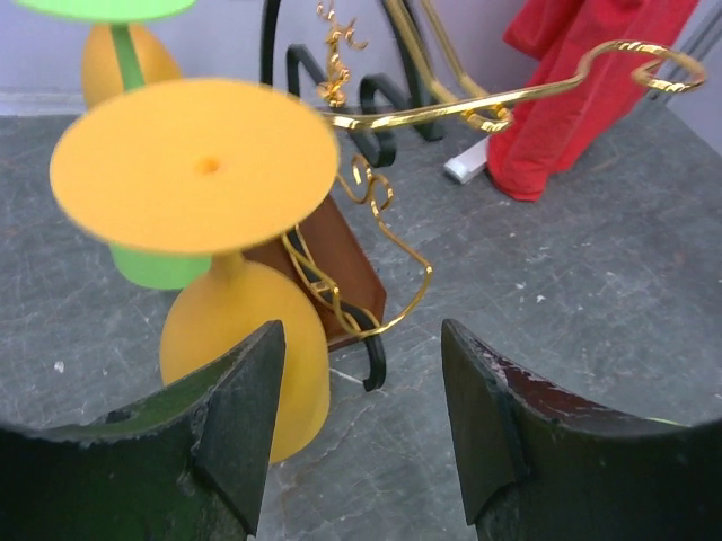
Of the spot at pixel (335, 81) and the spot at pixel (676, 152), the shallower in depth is the spot at pixel (335, 81).
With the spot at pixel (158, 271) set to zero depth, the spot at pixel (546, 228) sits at 28 centimeters.
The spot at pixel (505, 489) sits 8 centimeters from the camera.
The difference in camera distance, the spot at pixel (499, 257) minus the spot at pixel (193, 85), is 36 centimeters.
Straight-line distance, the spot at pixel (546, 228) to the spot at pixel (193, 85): 49 centimeters.
